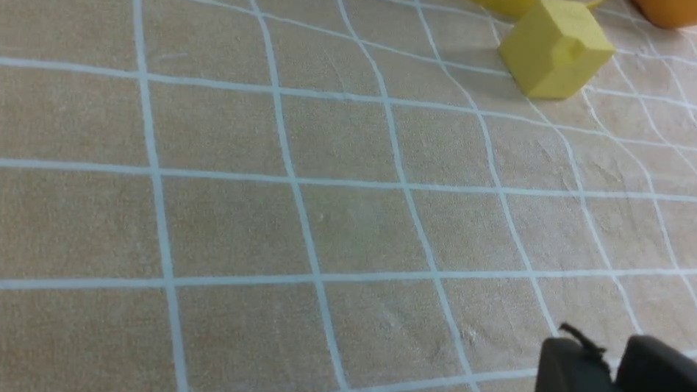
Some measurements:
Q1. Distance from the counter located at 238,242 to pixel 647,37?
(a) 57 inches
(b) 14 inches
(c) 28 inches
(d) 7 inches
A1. b

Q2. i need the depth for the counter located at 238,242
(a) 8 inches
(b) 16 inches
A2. a

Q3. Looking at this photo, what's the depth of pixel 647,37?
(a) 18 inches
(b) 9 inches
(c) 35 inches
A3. a

